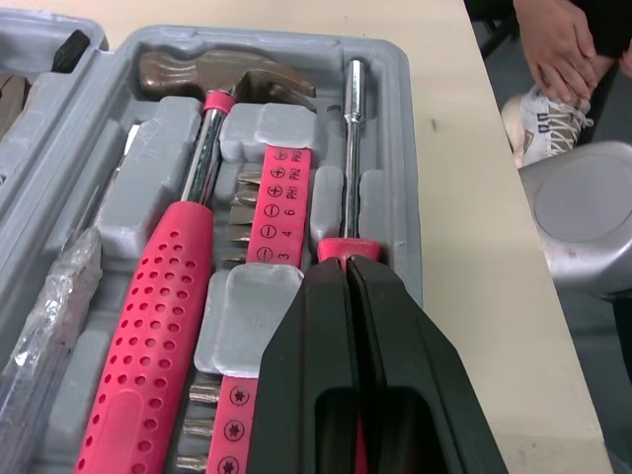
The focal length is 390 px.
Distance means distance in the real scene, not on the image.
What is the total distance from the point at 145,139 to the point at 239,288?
0.07m

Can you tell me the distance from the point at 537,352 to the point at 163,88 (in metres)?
0.17

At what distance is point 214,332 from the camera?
10.1 cm

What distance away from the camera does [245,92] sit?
0.15m

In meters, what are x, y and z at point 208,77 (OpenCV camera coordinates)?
(-0.043, -0.065, 0.154)

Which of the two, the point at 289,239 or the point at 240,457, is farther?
the point at 289,239

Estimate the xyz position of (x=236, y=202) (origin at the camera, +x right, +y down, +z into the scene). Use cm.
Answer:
(-2.7, -1.2, 13.1)

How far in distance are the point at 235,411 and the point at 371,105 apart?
0.12 metres

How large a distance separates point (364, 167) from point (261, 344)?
0.07 meters

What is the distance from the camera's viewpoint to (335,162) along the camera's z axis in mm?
138

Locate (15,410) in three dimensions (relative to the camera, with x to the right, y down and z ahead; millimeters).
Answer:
(-76, 43, 97)

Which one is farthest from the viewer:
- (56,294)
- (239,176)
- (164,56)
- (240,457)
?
(164,56)

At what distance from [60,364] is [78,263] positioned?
0.096 feet

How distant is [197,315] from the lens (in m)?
0.11

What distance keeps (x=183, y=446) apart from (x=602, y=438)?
0.11 metres

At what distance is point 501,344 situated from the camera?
119 millimetres

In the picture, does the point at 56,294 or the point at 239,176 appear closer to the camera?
the point at 56,294

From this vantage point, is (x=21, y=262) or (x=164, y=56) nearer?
(x=21, y=262)

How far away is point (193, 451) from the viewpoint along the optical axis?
0.308ft

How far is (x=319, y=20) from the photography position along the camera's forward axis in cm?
20.7

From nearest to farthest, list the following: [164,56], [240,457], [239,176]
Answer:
1. [240,457]
2. [239,176]
3. [164,56]

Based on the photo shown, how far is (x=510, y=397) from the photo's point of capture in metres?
0.11

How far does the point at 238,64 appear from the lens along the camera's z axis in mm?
155
